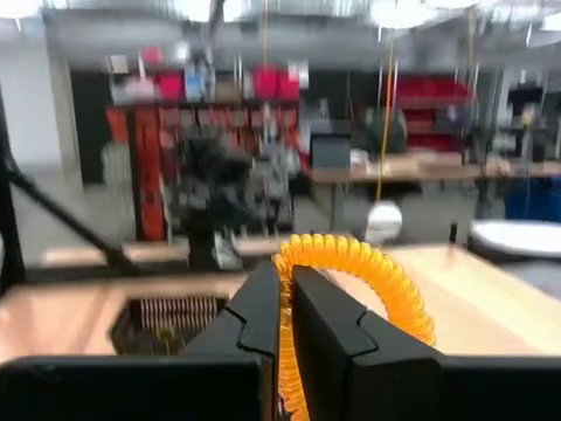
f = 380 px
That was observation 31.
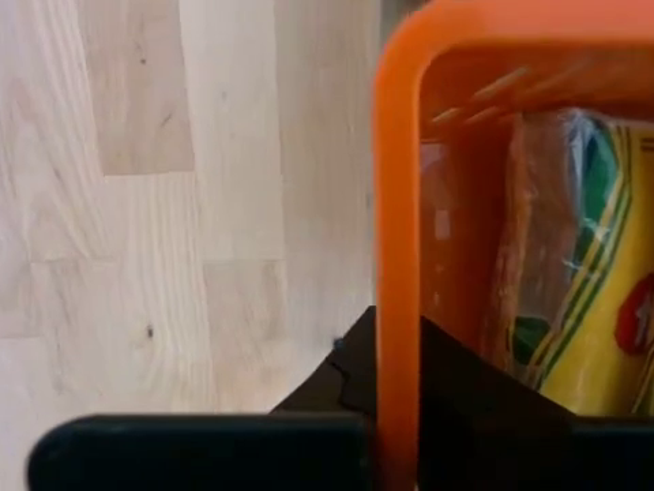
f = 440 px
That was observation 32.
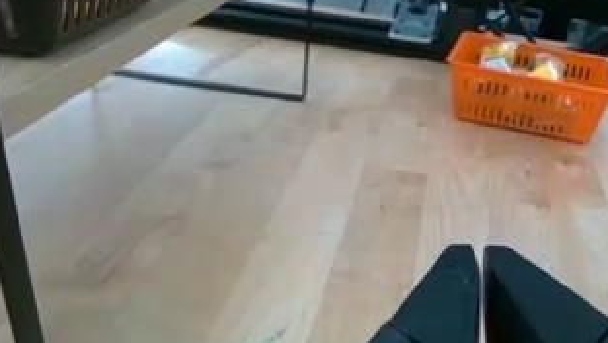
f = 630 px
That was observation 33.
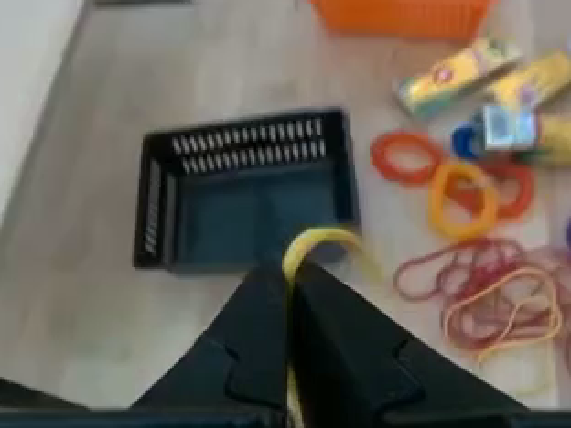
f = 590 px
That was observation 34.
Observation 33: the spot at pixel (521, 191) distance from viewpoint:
18.3 in
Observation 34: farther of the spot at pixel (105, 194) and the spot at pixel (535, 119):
the spot at pixel (105, 194)
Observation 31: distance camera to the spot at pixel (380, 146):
116.8 in
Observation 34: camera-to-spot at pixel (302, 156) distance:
18.3 in
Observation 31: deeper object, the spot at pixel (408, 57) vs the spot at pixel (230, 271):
the spot at pixel (408, 57)
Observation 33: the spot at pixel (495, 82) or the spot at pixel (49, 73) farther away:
the spot at pixel (495, 82)
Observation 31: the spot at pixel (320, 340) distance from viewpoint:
2.8 in
